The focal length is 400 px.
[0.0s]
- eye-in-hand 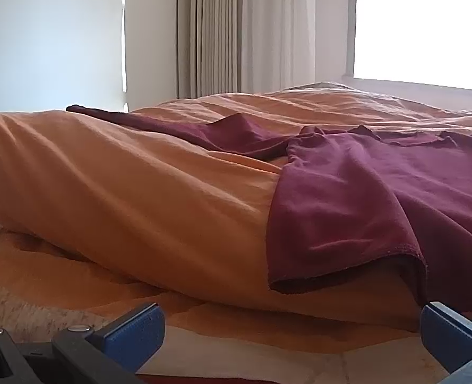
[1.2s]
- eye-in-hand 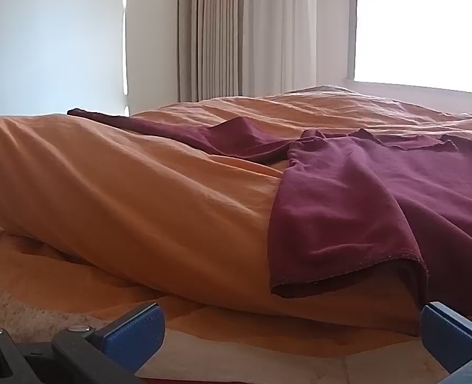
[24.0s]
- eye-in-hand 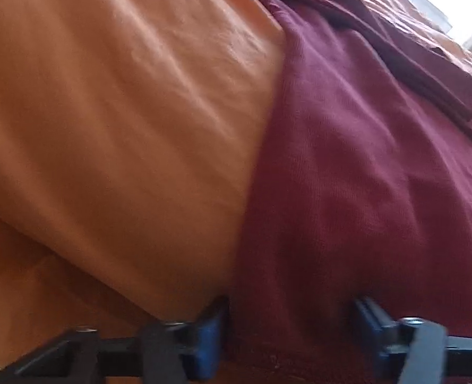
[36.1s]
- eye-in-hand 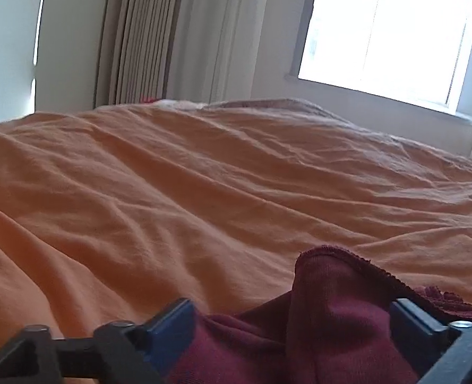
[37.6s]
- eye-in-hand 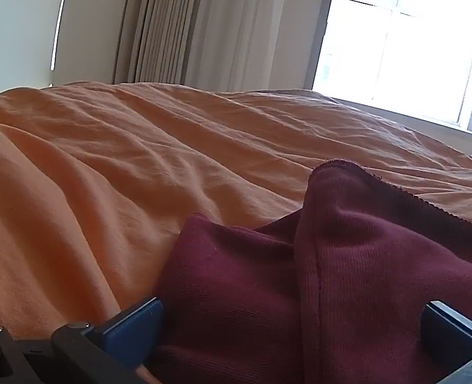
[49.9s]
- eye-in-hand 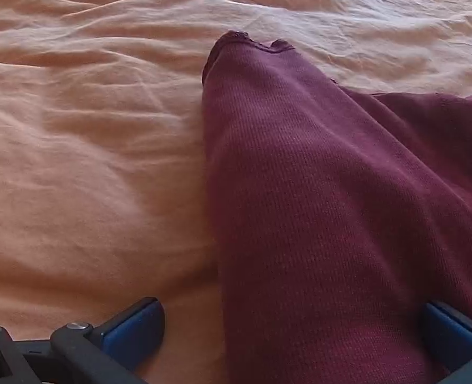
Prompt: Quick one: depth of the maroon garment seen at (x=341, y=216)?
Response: 12 cm.

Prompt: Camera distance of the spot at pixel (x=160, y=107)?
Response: 22 cm.

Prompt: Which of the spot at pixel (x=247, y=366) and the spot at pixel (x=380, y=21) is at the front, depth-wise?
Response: The spot at pixel (x=247, y=366).

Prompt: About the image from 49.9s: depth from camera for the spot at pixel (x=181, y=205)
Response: 17 cm.

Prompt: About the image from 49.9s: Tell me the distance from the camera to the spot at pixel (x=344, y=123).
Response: 16 cm.

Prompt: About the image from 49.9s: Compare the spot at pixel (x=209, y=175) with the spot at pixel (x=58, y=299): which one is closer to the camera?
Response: The spot at pixel (x=58, y=299).

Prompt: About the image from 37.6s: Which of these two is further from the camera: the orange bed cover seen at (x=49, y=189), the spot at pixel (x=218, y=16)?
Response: The spot at pixel (x=218, y=16).

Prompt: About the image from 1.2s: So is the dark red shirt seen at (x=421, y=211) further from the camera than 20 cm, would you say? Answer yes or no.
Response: Yes.

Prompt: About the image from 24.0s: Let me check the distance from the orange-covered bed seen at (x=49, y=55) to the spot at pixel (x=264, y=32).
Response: 12 cm.

